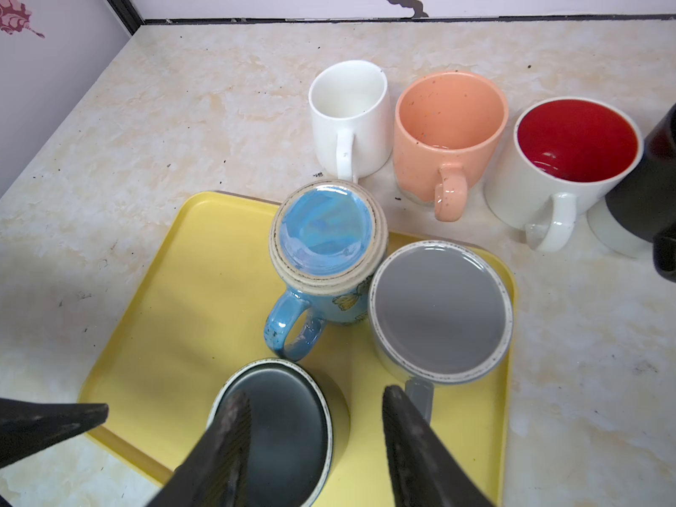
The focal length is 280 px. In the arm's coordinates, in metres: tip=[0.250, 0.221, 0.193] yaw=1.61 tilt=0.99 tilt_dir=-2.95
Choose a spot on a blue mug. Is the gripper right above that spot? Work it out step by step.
Blue mug: at (325, 228)
Going straight down, the gripper lands at: (359, 405)
Gap right in the image: about -0.005 m
Gap up in the image: about 0.101 m
Image right, in the arm's axes = (cos(yaw), sin(yaw)) = (cos(1.61), sin(1.61)) = (-0.039, 0.999)
Image up, in the arm's axes = (-sin(yaw), cos(yaw)) = (-0.999, -0.039)
Move = gap right * image right + gap up * image up = -0.005 * (-0.039, 0.999) + 0.101 * (-0.999, -0.039) = (-0.101, -0.009) m
New position = tip + move = (0.250, 0.221) + (-0.101, -0.009) = (0.149, 0.212) m
Length of the move = sqrt((-0.101)^2 + (-0.009)^2) = 0.101 m
Lined up (within 0.02 m)? 0.101 >= 0.02, so no
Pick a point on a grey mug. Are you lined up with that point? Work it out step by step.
Grey mug: at (440, 307)
Going straight down, the gripper lands at: (359, 405)
Gap right in the image: about 0.059 m
Gap up in the image: about 0.045 m
Image right, in the arm's axes = (cos(yaw), sin(yaw)) = (cos(1.61), sin(1.61)) = (-0.039, 0.999)
Image up, in the arm's axes = (-sin(yaw), cos(yaw)) = (-0.999, -0.039)
Move = gap right * image right + gap up * image up = 0.059 * (-0.039, 0.999) + 0.045 * (-0.999, -0.039) = (-0.047, 0.057) m
New position = tip + move = (0.250, 0.221) + (-0.047, 0.057) = (0.203, 0.278) m
Length of the move = sqrt((-0.047)^2 + 0.057^2) = 0.074 m
Lined up (within 0.02 m)? 0.074 >= 0.02, so no
